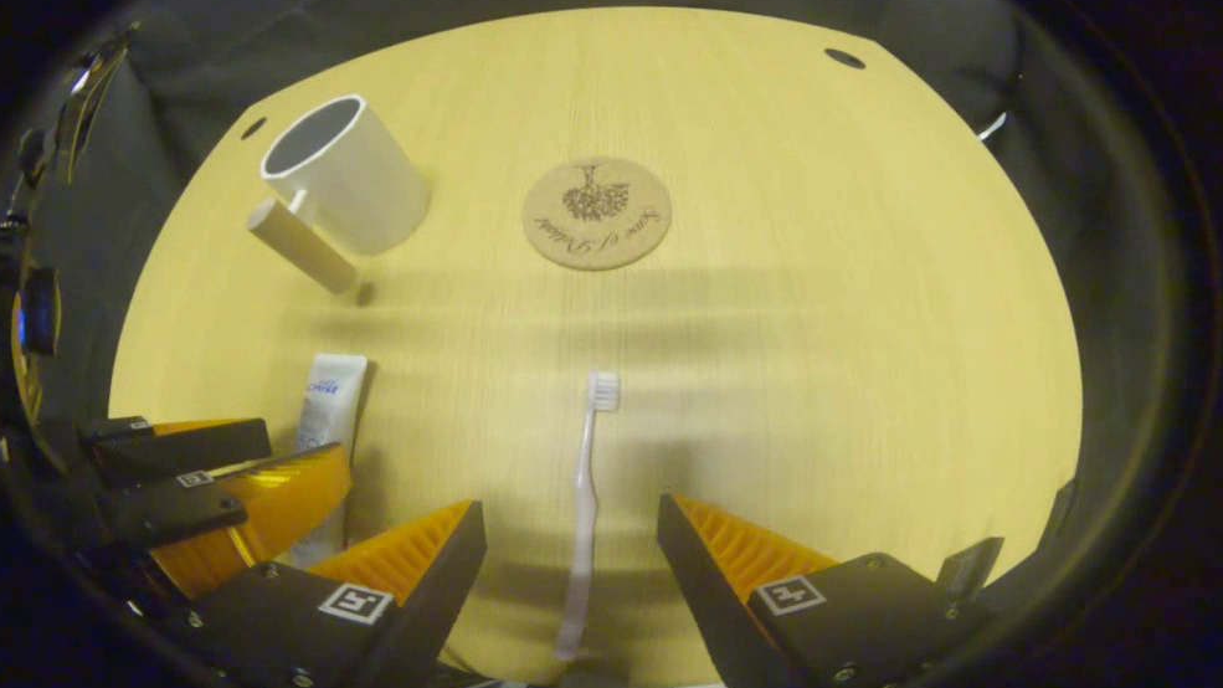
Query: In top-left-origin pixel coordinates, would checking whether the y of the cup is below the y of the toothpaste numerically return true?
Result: yes
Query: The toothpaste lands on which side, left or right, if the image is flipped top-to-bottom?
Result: left
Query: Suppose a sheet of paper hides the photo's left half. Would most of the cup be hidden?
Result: yes
